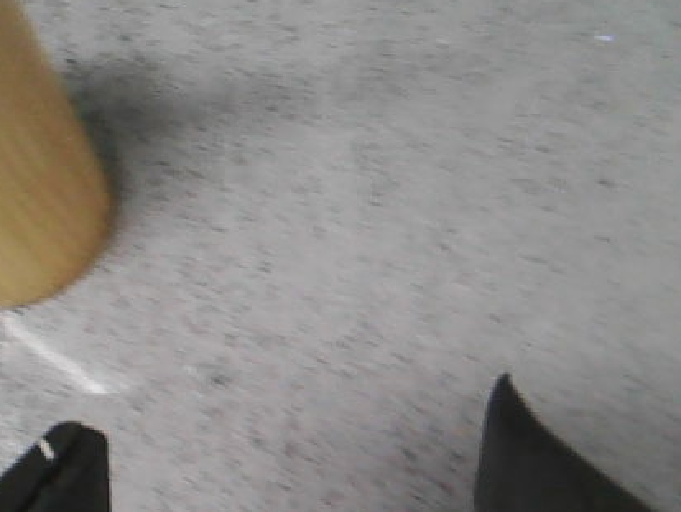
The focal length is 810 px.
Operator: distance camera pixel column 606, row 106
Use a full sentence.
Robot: Measured from the camera, pixel column 606, row 106 is 34.8 cm away.
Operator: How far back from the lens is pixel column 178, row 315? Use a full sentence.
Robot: From where the picture was taken, pixel column 178, row 315 is about 30.7 cm away.
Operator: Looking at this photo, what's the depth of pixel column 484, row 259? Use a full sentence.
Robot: From the lens, pixel column 484, row 259 is about 31.8 cm away.
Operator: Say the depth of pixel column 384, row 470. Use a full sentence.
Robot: The depth of pixel column 384, row 470 is 28.3 cm.
